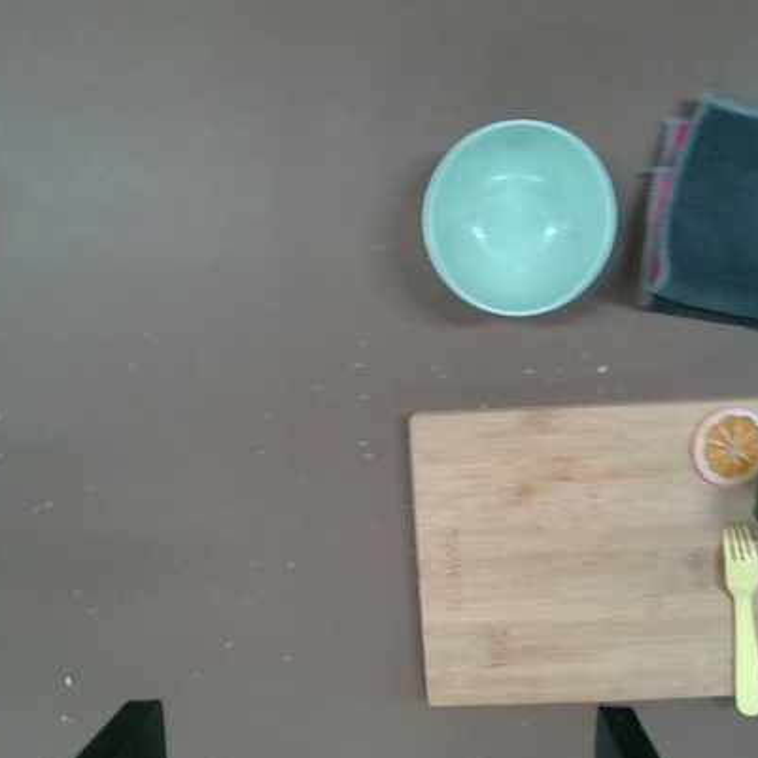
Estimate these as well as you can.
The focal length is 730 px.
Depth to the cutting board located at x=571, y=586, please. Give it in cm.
56.1 centimeters
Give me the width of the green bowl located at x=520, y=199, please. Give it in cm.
12.2 centimeters
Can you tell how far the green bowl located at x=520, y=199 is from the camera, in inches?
19.5 inches
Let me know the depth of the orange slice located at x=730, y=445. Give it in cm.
52.7 centimeters
